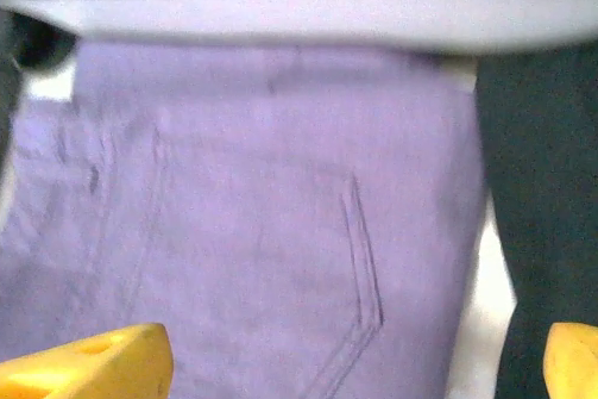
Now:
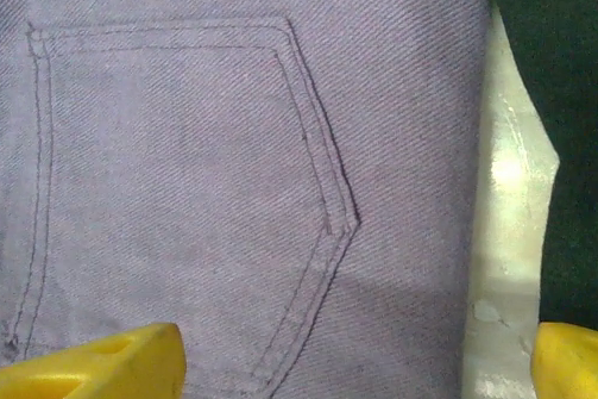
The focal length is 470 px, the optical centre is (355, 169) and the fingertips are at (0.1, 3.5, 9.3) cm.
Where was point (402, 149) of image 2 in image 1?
[417, 279]
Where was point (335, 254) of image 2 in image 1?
[362, 341]
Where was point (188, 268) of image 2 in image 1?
[247, 333]
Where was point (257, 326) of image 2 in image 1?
[293, 385]
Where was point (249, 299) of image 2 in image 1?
[290, 363]
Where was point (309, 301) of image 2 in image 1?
[336, 371]
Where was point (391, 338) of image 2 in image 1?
out of view
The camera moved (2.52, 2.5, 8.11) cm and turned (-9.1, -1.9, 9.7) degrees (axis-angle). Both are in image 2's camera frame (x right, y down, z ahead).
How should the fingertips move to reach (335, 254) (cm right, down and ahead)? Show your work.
Match in image 1: (362, 341)
Lens distortion: small
With the camera's turn undone = (362, 341) rotated by (9.1, 1.9, -9.7) degrees = (398, 256)
Parallax in x = 398 - 335 = 63 px
Pixels from centre = 398 - 355 = 43 px
Depth = (focal length * move right - pixels from centre * move ahead) / parallax = (470 * 2.52 - 43 * 8.11) / 63 = (1184.4 - 348.73) / 63 = 835.67 / 63 = 13.3 cm
Right of the camera = (x - centre x) * depth / focal length = (335 - 355) * 13.3 / 470 = -0.6 cm
Down from the camera = (y - centre y) * depth / focal length = (254 - 169) * 13.3 / 470 = 2.4 cm
From the fingertips = (right, down, depth) - fingertips = (-0.6, 2.4, 13.3) - (0.1, 3.5, 9.3) = (-0.7, -1.1, 4.0) cm
Would closing now pinch that exact spot? no
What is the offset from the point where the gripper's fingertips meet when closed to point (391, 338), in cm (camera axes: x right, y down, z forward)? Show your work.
Match in image 1: out of view, so can't triangulate
Depth ≈ 12.4 cm
Right of the camera = (x - centre x) * depth / focal length = (391 - 355) * 12.4 / 470 = 0.9 cm
Down from the camera = (y - centre y) * depth / focal length = (338 - 169) * 12.4 / 470 = 4.5 cm
From the fingertips = (right, down, depth) - fingertips = (0.9, 4.5, 12.4) - (0.1, 3.5, 9.3) = (0.8, 1.0, 3.1) cm
Would closing now pinch that exact spot? no
